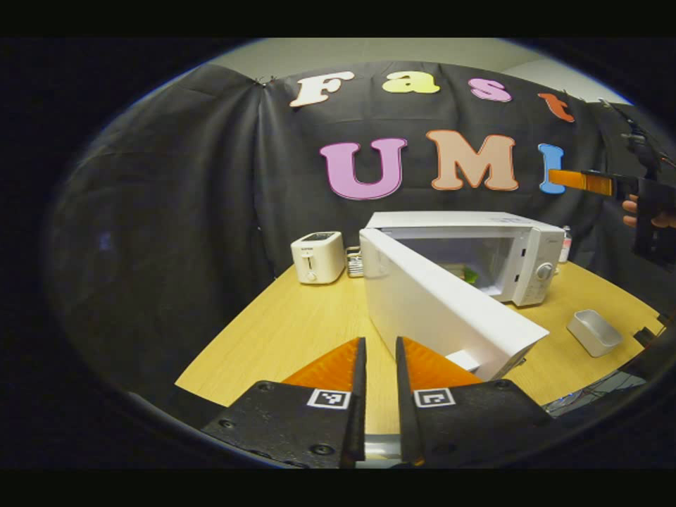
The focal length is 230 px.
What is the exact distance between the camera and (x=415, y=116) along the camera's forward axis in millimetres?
663

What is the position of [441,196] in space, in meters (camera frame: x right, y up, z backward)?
(0.376, 0.249, -0.749)

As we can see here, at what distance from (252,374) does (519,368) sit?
0.47 meters

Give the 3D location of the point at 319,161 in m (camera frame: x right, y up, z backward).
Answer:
(-0.084, 0.394, -0.792)

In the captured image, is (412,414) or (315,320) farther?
(315,320)

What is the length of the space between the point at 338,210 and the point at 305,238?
0.18 metres

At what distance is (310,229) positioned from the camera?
0.91m

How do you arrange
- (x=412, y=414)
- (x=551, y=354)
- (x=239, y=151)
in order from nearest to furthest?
(x=412, y=414) < (x=551, y=354) < (x=239, y=151)

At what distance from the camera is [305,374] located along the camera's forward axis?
93 millimetres

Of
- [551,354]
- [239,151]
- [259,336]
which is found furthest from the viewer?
[239,151]

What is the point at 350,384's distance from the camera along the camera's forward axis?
0.08 meters

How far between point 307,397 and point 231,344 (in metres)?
0.46

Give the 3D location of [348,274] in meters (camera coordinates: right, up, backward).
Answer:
(0.036, -0.079, -0.751)

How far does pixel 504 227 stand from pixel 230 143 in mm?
928

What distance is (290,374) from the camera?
340 mm

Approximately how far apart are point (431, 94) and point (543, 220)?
28.64 inches

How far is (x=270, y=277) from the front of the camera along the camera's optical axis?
100.4 cm

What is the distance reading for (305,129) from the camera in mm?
781

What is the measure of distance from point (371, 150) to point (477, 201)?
45.9 centimetres

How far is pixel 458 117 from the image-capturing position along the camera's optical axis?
2.037 feet

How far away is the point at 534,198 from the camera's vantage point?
601mm

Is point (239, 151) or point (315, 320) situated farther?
point (239, 151)

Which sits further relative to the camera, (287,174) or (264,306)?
(287,174)
